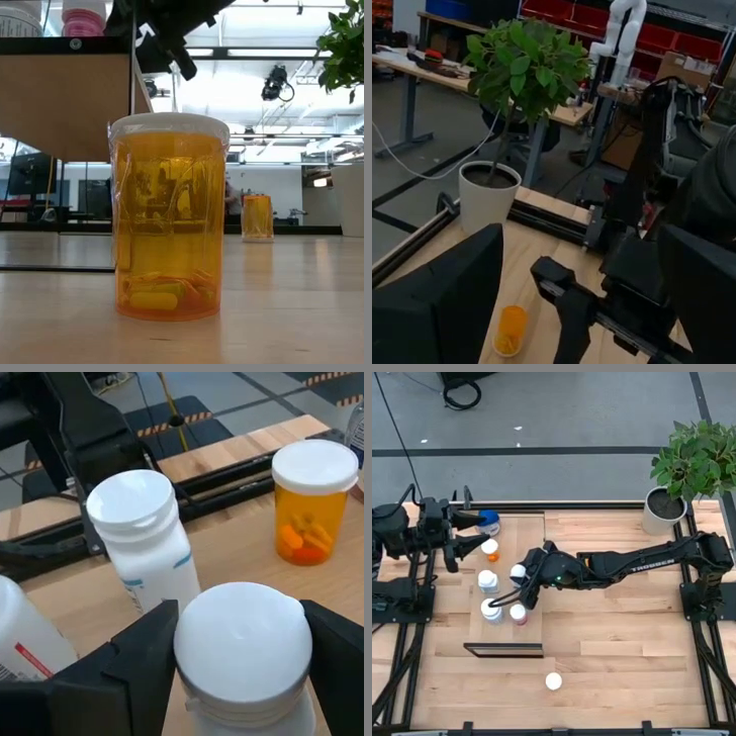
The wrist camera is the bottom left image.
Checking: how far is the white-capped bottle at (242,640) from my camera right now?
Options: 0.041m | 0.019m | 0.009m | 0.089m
0.089m

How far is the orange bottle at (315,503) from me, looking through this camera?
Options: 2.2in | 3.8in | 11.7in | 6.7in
6.7in

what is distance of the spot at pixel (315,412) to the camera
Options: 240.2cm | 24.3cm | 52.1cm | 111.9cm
240.2cm

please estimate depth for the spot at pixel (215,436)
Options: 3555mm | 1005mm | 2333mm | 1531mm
2333mm

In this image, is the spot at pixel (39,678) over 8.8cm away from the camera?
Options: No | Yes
Yes

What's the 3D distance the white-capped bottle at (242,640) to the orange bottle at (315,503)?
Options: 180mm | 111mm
111mm

